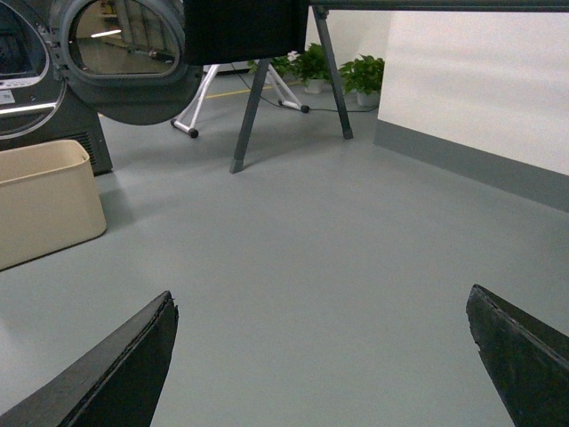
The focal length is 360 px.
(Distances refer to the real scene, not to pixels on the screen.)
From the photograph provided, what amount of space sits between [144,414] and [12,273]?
1086 mm

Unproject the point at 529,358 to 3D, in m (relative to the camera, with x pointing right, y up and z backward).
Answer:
(0.053, -0.031, -0.077)

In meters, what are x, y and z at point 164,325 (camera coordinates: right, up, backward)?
(-0.031, -0.027, -0.090)

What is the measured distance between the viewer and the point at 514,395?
0.082m

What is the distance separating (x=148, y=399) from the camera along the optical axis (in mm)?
84

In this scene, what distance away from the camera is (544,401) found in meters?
0.074

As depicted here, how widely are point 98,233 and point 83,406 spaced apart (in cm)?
112.9

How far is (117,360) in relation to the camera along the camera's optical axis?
72 mm

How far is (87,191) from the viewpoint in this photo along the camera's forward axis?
100.9 cm

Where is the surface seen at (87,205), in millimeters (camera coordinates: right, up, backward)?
(-572, 34, -1018)

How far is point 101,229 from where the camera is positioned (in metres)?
1.069

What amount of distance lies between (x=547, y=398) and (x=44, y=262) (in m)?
1.136

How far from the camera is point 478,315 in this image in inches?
3.67

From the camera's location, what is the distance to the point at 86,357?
0.074 metres

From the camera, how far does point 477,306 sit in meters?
0.094
